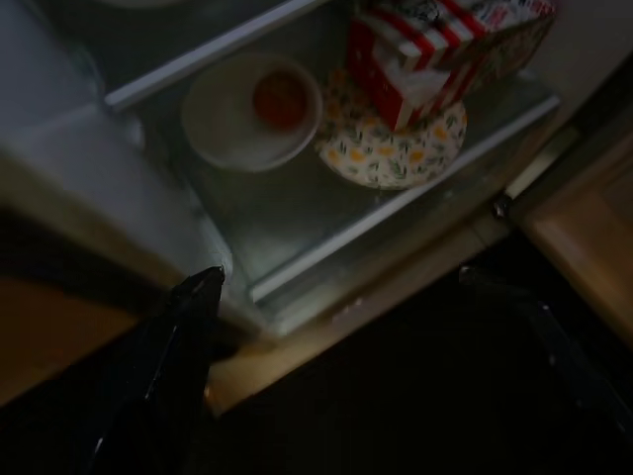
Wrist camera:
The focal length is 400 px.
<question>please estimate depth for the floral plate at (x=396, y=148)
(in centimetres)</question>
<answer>46.6 cm.</answer>
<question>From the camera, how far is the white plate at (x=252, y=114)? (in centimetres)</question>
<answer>45.7 cm.</answer>
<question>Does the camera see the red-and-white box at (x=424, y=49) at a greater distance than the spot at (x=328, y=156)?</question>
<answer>No.</answer>
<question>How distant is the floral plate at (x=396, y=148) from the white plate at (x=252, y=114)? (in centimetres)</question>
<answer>16.8 cm.</answer>
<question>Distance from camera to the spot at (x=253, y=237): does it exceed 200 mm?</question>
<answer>Yes.</answer>
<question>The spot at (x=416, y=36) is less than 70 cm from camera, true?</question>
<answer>Yes.</answer>
